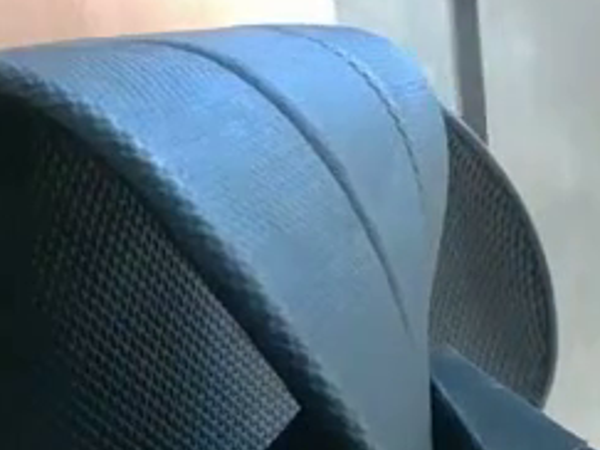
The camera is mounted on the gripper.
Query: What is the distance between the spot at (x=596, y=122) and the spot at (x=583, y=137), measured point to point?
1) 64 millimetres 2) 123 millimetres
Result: 1
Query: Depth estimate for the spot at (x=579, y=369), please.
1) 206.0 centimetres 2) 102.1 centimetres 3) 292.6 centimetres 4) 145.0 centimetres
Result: 1
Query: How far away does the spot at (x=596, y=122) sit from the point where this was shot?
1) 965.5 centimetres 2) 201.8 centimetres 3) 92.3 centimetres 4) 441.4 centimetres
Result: 2
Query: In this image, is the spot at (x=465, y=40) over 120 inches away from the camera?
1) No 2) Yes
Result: 1
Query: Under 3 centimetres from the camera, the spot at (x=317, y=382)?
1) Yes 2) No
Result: 2
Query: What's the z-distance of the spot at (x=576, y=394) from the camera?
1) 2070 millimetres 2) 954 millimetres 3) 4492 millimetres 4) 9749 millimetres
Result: 1
